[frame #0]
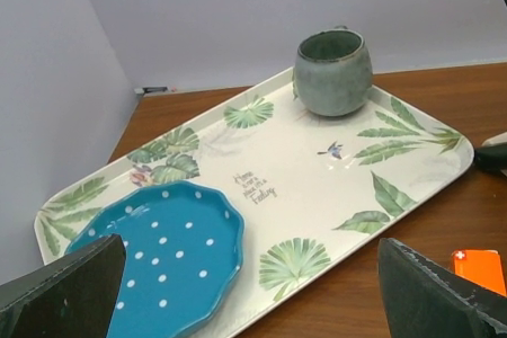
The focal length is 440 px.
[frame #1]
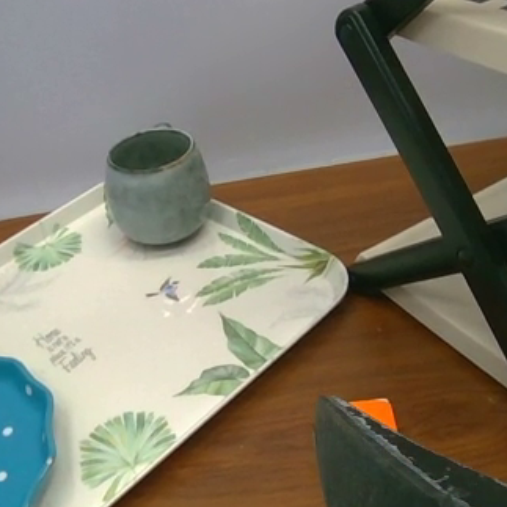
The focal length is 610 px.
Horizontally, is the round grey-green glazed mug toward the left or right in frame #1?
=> left
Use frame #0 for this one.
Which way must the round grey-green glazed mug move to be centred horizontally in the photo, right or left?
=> left
